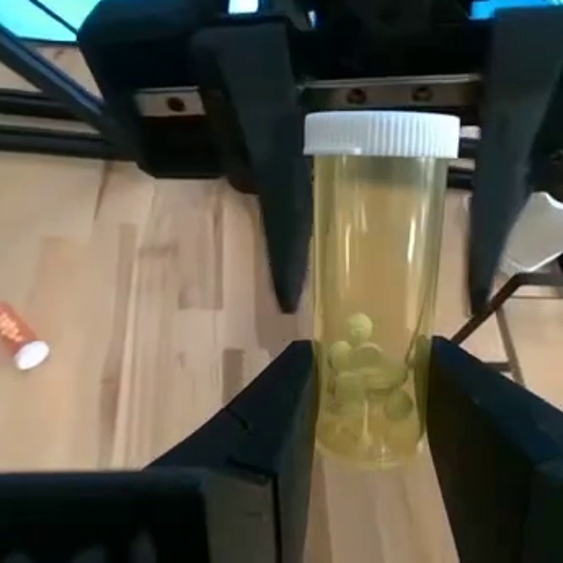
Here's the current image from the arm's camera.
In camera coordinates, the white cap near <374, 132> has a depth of 0.090 meters.
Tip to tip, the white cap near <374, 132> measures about 0.027 meters.
